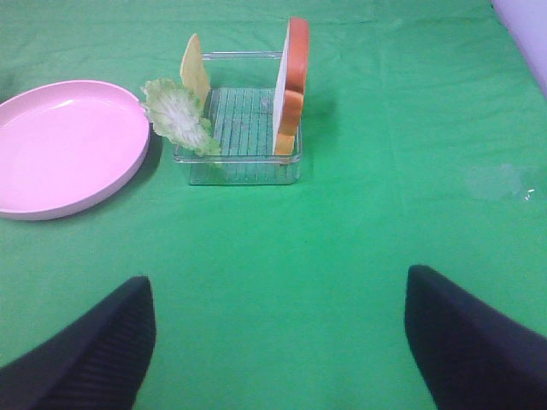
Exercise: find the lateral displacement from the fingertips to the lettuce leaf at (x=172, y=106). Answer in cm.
About 9.9 cm to the left, I think.

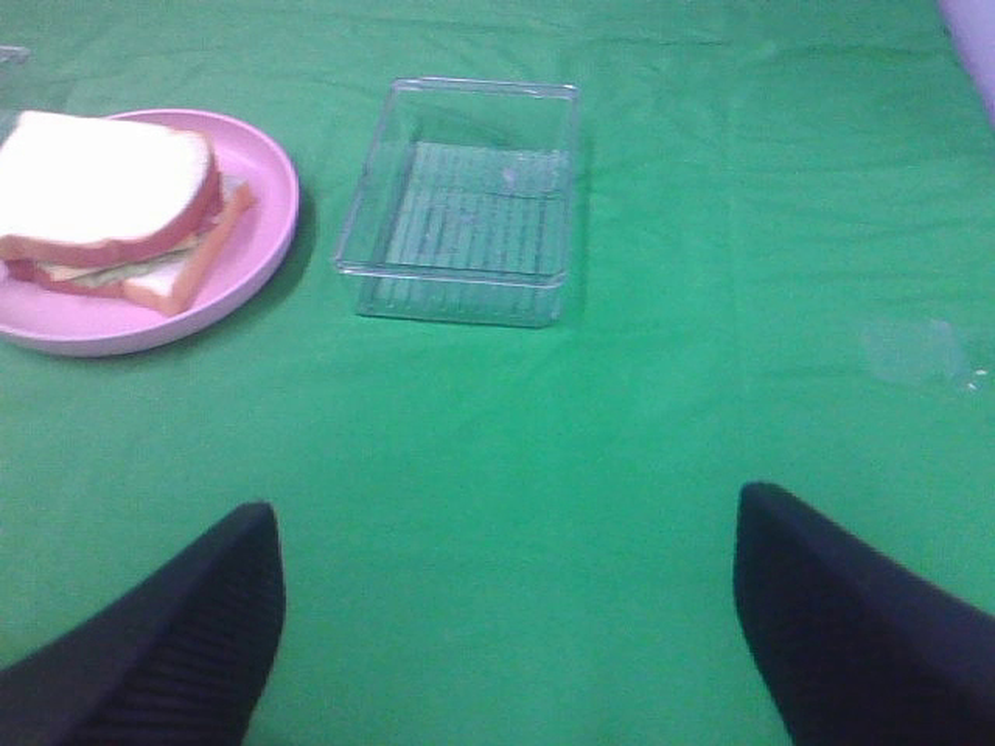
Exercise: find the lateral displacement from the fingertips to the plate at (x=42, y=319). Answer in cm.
About 25.5 cm to the left, I think.

